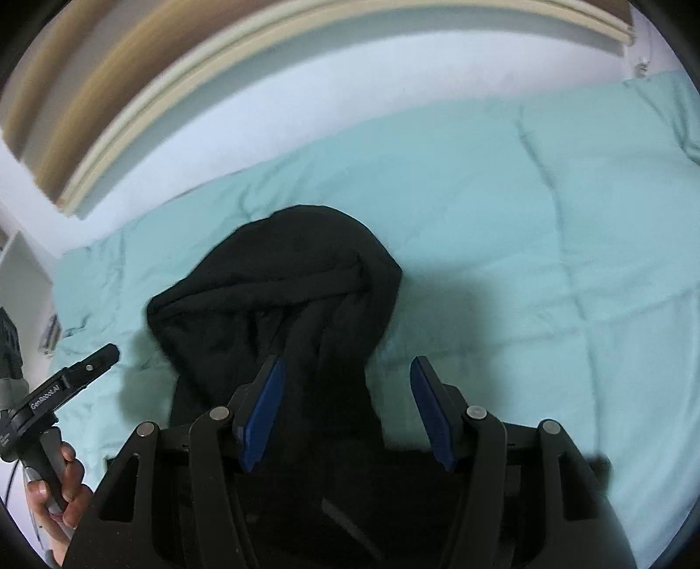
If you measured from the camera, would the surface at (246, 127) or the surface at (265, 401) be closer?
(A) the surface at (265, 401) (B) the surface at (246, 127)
(A)
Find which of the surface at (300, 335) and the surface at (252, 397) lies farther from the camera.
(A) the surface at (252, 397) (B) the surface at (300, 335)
(B)
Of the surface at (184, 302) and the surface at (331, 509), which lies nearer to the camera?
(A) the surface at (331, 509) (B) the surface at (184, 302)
(A)
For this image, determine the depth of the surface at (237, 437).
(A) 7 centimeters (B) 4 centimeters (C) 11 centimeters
(A)
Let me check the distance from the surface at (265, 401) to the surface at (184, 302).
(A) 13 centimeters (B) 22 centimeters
(B)
